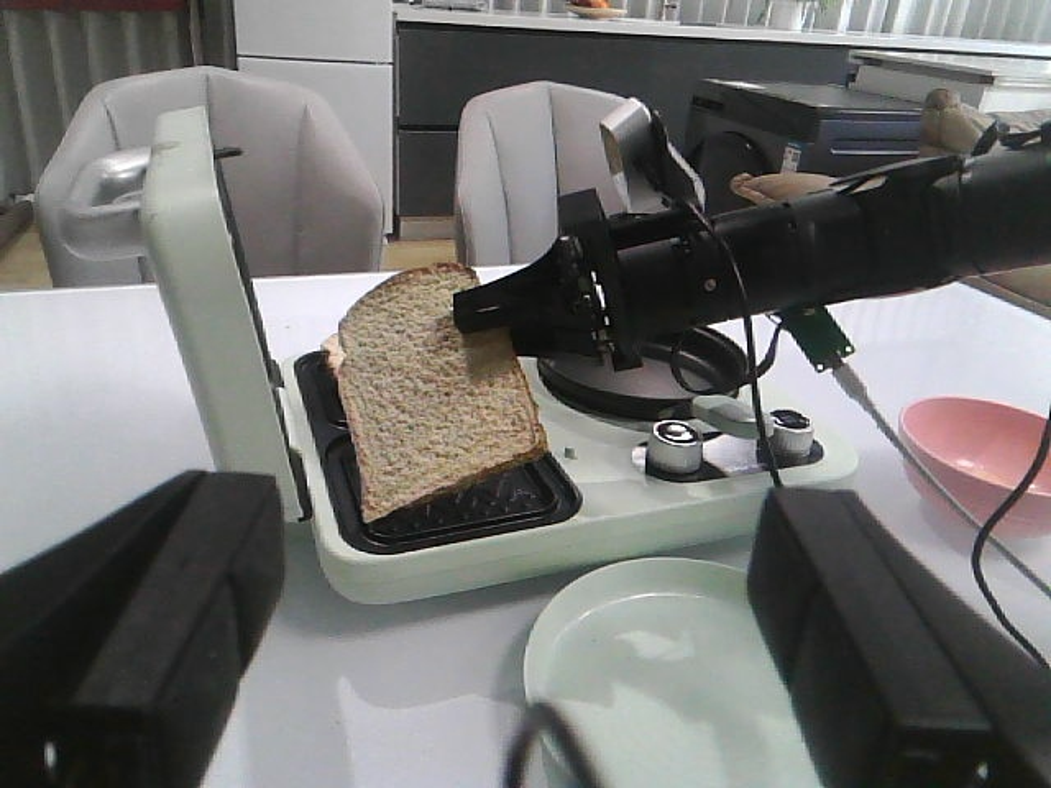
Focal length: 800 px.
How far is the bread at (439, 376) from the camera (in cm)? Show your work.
True span ≈ 9.6 cm
Edge pixels: (345, 411), (513, 350)
Apparent span = √((513 − 345)² + (411 − 350)²) = 179 px
Depth = focal length × true span ÷ apparent span = 800 × 9.6 ÷ 179 = 42.9 cm
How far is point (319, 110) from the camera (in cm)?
129.4
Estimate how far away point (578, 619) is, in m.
0.440
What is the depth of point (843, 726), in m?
0.080
